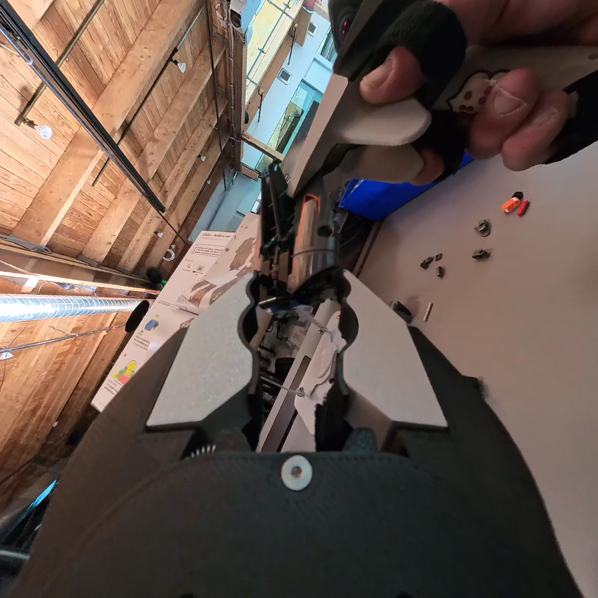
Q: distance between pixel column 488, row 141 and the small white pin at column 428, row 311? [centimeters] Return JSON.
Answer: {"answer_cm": 20.8}
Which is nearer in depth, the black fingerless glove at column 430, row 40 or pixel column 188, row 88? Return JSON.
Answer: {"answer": "black fingerless glove at column 430, row 40"}
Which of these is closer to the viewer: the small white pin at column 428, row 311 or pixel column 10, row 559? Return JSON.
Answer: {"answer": "small white pin at column 428, row 311"}
